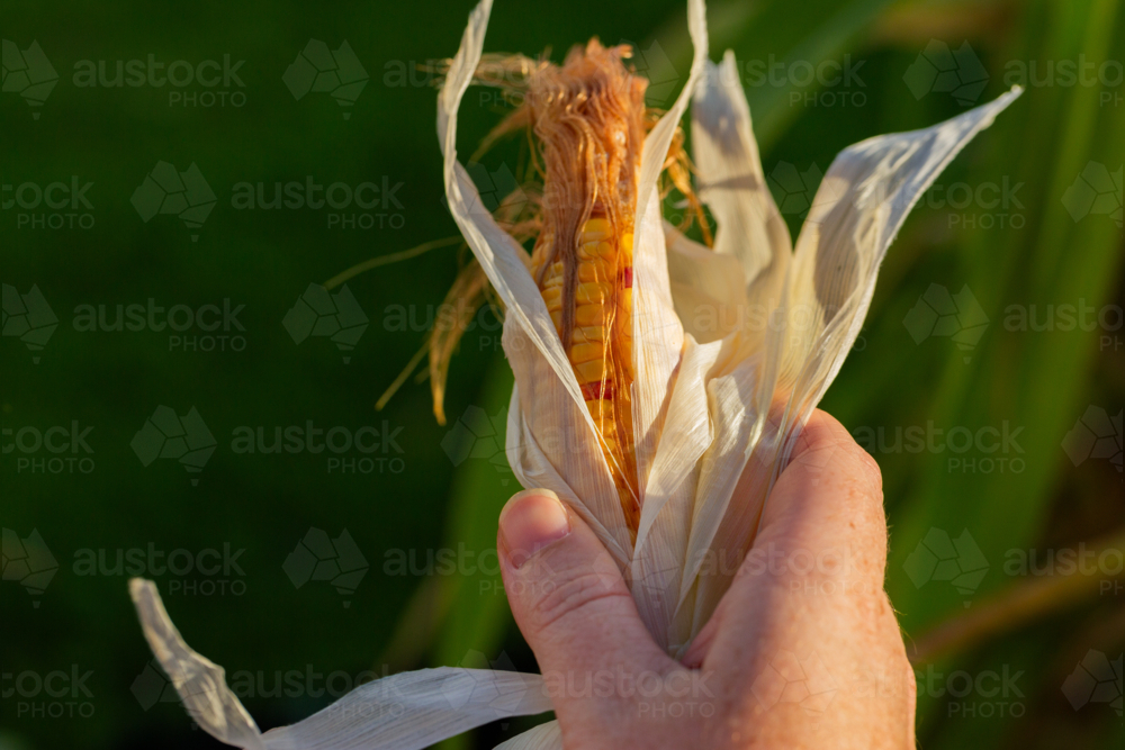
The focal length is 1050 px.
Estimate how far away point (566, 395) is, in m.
0.23
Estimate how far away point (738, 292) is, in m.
0.27
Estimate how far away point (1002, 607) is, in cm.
32.2
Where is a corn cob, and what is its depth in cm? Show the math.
Pixel: (592, 235)
Edges: (578, 50), (632, 532)
Size in pixels = √((632 - 578)² + (532 - 50)²) = 485 px
Real size ≈ 11.5 cm
Distance = focal length · real size / size in pixels = 1050 · 11.5 / 485 = 24.9 cm
